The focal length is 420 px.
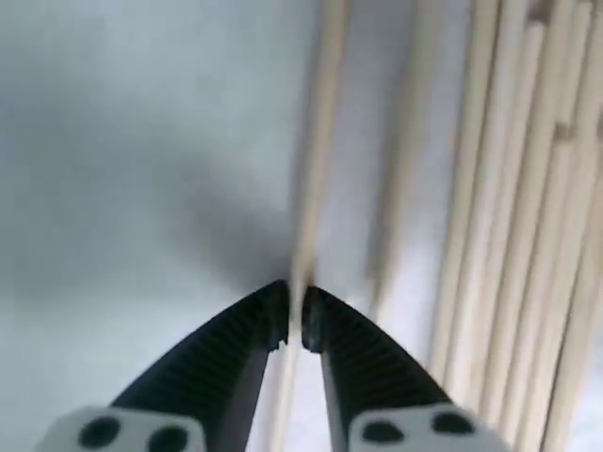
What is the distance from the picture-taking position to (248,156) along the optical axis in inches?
5.35

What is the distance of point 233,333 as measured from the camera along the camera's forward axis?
108 millimetres

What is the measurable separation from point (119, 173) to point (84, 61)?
0.108ft

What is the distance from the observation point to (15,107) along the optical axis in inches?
4.87

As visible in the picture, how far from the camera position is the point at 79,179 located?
0.433ft

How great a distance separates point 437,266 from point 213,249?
3.14 inches

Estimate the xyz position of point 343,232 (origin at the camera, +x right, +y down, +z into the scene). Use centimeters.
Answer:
(1.2, 0.2, 15.5)

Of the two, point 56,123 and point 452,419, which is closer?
point 452,419

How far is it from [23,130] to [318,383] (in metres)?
0.13

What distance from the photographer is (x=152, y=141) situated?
5.11 inches

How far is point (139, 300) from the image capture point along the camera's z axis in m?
0.15

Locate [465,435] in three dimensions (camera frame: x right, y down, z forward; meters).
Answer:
(0.027, 0.037, 0.075)

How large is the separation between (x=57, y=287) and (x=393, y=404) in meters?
0.12

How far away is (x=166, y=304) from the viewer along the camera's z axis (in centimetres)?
14.9

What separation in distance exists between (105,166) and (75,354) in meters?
0.07

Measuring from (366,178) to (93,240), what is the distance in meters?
0.09

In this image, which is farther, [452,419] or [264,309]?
[264,309]

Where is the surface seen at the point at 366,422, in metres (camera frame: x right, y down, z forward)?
(0.010, 0.036, 0.077)

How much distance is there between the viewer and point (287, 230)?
146 millimetres

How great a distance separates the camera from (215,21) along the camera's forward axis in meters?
0.12

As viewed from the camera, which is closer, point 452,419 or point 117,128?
point 452,419
